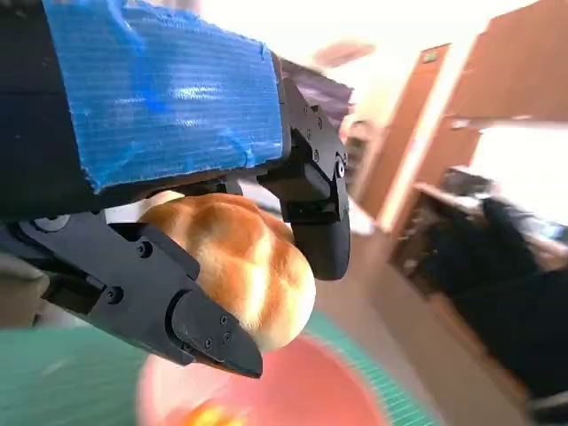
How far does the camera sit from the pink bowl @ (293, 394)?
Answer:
0.355 meters.
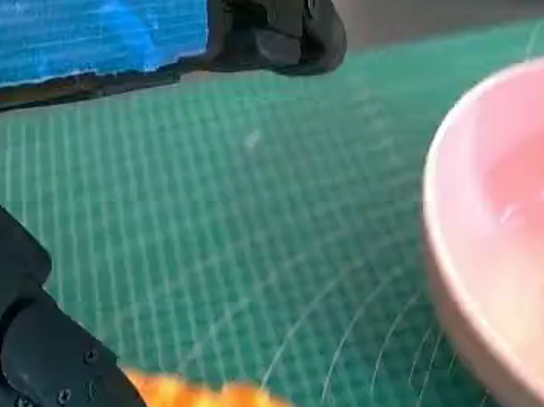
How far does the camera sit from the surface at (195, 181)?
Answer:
0.384 meters.
